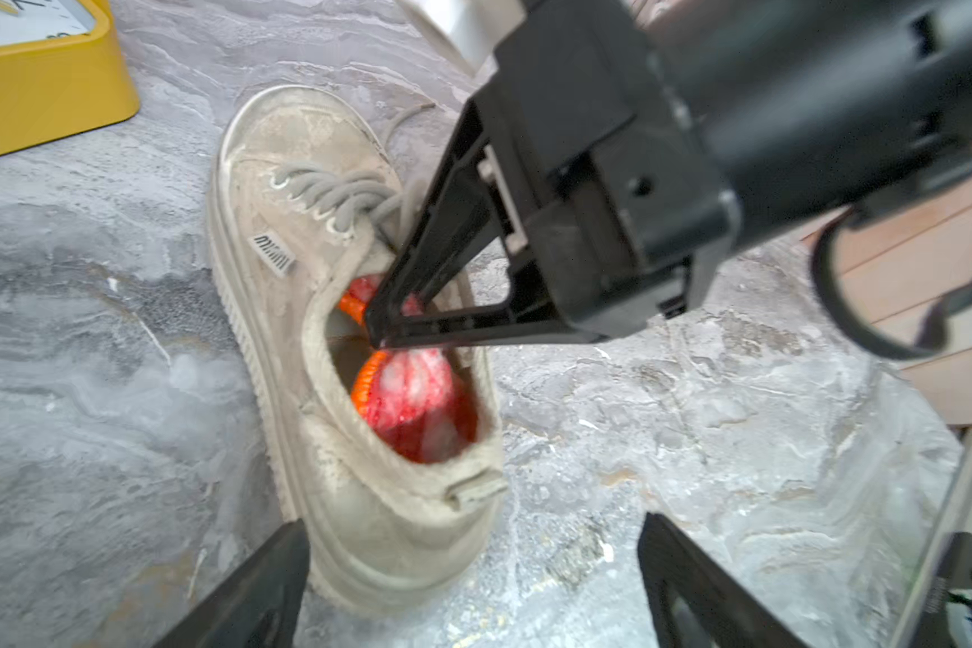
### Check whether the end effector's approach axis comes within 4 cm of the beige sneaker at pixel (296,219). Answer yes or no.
no

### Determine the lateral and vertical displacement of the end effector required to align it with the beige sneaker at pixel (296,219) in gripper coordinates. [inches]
To center the beige sneaker at pixel (296,219) on the tool axis, the gripper moves 2.7 in left and 2.2 in up.

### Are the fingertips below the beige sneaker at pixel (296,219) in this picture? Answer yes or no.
Yes.

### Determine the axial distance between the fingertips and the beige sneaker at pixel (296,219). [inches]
The beige sneaker at pixel (296,219) is 3.3 in ahead.

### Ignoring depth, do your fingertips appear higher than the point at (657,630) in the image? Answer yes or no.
Yes.

